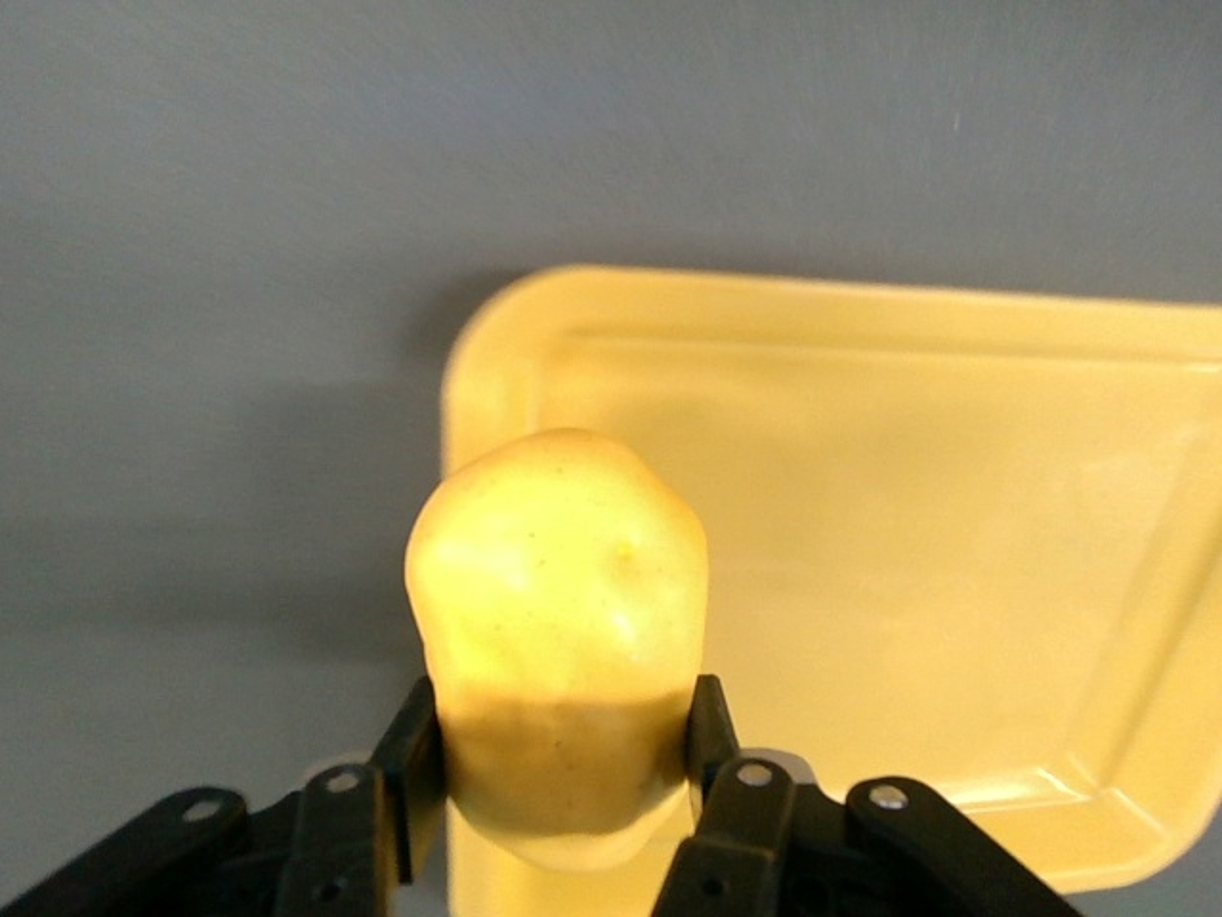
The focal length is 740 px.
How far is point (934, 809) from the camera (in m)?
0.106
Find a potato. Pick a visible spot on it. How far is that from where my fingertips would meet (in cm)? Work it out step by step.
Where the fingertips would meet: at (570, 746), depth ≈ 16.4 cm
Potato: at (558, 564), depth ≈ 12.3 cm
Ahead = object depth - fingertip depth = 12.3 - 16.4 = -4.1 cm
Right of the fingertips ≈ 0.1 cm
Down from the fingertips ≈ -4.6 cm
Straight-line distance = sqrt(ahead^2 + right^2 + down^2) = sqrt((-4.1)^2 + 0.1^2 + (-4.6)^2) = 6.2 cm
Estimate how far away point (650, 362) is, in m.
0.222
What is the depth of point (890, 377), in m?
0.240
